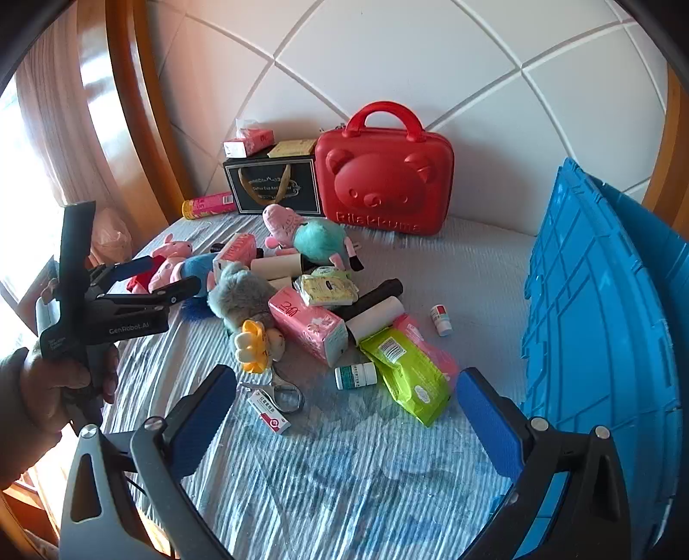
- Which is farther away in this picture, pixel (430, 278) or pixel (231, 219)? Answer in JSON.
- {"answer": "pixel (231, 219)"}
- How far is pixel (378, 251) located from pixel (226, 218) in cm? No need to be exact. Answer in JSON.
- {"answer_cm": 49}
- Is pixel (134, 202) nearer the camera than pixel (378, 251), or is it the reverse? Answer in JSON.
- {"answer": "pixel (378, 251)"}
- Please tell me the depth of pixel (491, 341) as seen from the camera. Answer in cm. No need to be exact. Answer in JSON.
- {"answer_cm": 42}
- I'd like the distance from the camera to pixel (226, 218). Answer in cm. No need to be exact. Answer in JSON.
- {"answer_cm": 75}
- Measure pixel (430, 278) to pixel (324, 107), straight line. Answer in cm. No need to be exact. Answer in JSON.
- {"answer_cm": 50}
